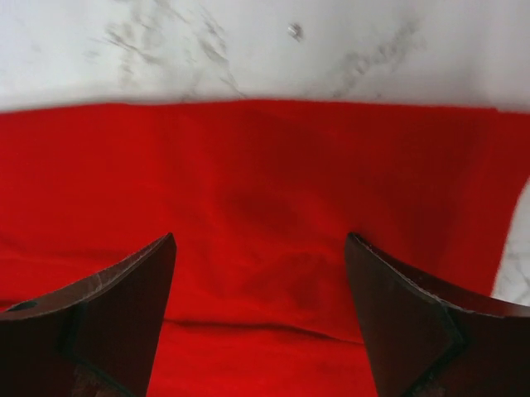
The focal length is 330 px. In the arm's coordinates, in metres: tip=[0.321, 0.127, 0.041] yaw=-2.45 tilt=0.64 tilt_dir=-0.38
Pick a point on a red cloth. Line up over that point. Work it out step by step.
Red cloth: at (260, 186)
Going straight down, the gripper lands at: (272, 228)
Gap right in the image ≈ -0.006 m
Gap up in the image ≈ 0.022 m
Image right, in the arm's axes = (cos(yaw), sin(yaw)) = (cos(-2.45), sin(-2.45)) = (-0.770, -0.638)
Image up, in the arm's axes = (-sin(yaw), cos(yaw)) = (0.638, -0.770)
Move = gap right × image right + gap up × image up = -0.006 × (-0.770, -0.638) + 0.022 × (0.638, -0.770) = (0.019, -0.013) m
New position = tip + move = (0.321, 0.127) + (0.019, -0.013) = (0.340, 0.114) m
Length of the move = √(0.019² + (-0.013)²) = 0.023 m
Lined up already (within 0.02 m)? 0.023 ≥ 0.02, so no
